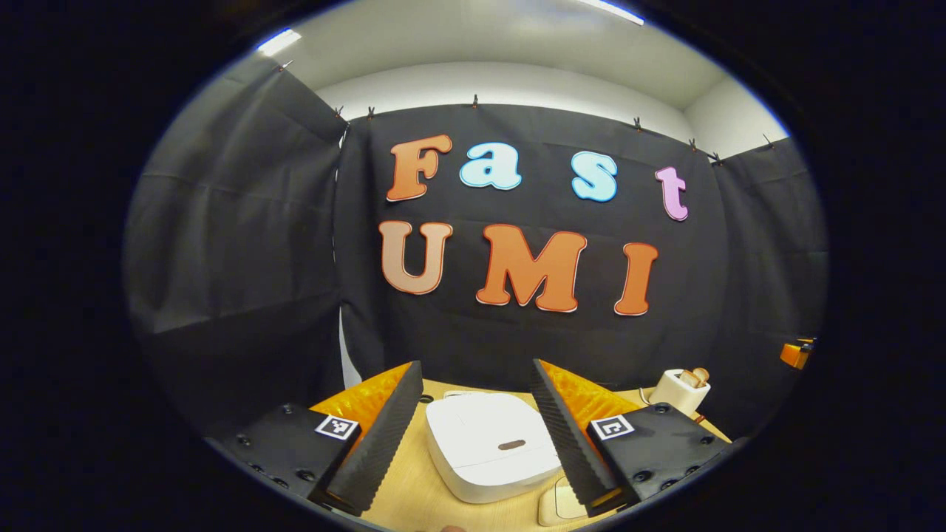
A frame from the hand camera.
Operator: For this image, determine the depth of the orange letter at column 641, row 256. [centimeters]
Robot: Roughly 72.7 centimetres from the viewpoint.
